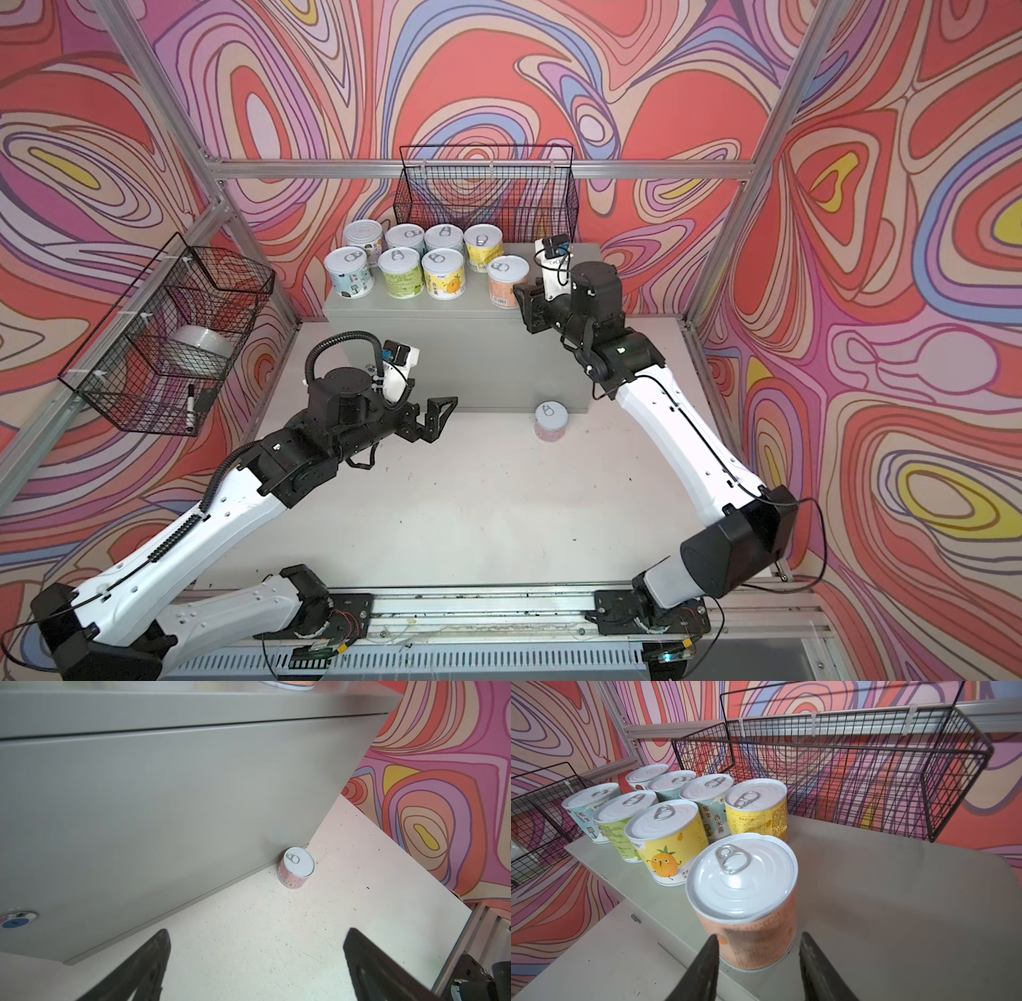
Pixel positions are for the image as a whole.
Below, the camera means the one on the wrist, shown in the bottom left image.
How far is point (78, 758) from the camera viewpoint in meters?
0.113

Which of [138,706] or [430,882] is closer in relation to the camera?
[138,706]

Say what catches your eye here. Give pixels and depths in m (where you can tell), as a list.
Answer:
- round lock (16, 920)
- pink can (297, 868): 0.403 m

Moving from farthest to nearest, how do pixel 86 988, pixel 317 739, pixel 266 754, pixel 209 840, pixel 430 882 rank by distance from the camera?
pixel 430 882, pixel 86 988, pixel 209 840, pixel 317 739, pixel 266 754

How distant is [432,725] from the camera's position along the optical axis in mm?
487

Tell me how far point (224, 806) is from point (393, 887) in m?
0.528

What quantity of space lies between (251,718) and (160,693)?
0.231 feet

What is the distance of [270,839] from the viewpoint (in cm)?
35.1

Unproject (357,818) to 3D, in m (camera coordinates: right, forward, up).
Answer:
(0.357, 0.638, 0.065)

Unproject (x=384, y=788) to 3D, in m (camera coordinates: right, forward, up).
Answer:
(0.453, 0.638, 0.165)

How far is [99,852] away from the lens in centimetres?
17.0

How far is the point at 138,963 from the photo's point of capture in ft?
0.233

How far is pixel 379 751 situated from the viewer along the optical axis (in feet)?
2.012

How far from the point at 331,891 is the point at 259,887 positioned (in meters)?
0.185

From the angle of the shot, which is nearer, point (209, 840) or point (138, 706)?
point (138, 706)

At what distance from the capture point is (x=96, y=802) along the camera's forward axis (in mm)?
137

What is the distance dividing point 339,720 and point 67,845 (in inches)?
11.68

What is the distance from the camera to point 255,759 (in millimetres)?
187
